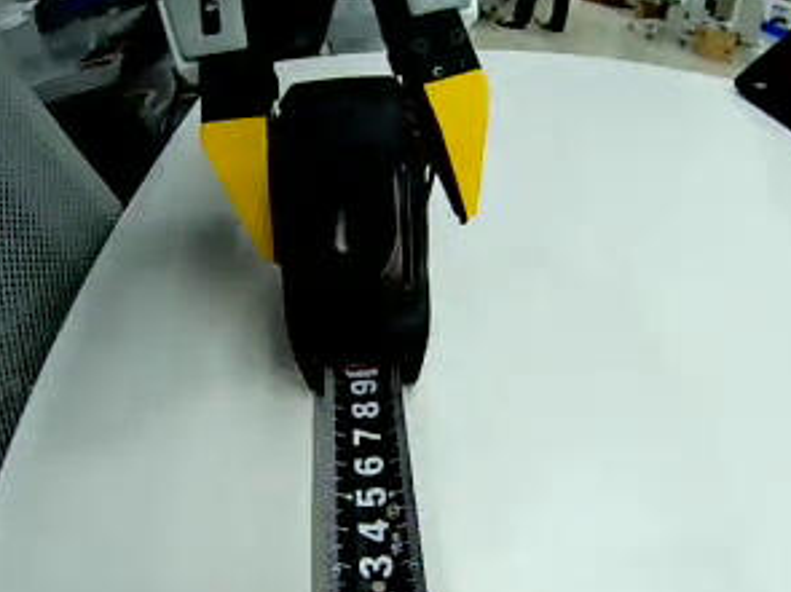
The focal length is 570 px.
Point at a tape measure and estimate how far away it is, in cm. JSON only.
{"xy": [376, 587], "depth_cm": 12.6}
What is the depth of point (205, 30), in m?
0.148
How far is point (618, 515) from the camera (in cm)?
15.0
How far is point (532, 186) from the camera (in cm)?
27.0
